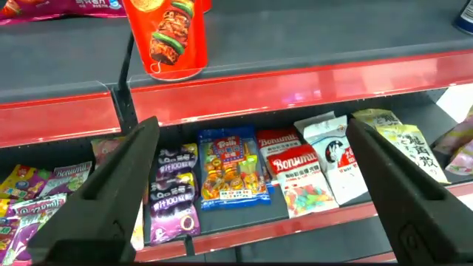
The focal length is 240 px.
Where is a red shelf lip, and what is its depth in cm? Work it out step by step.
Location: (38, 121)
Edges: (55, 98), (60, 139)
Apparent span = √((60 - 55)² + (139 - 98)²) = 41 px
Actual span ≈ 4.0 cm
Depth = focal length · actual span / apparent span = 240 · 4.0 / 41 = 23.4 cm
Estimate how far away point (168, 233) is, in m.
0.529
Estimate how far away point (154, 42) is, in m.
0.198
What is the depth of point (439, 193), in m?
0.081
